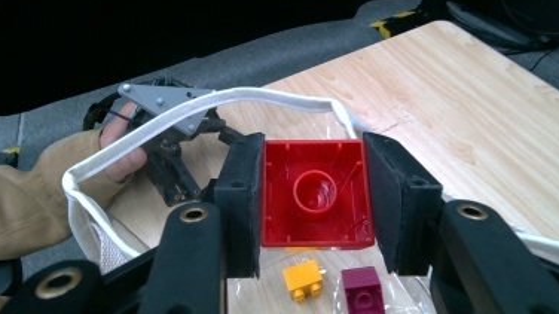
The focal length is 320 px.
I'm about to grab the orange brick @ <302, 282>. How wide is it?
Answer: Something like 32 mm.
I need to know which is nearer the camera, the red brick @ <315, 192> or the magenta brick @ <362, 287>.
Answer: Should be the red brick.
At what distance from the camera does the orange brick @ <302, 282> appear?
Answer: Its depth is about 280 mm.
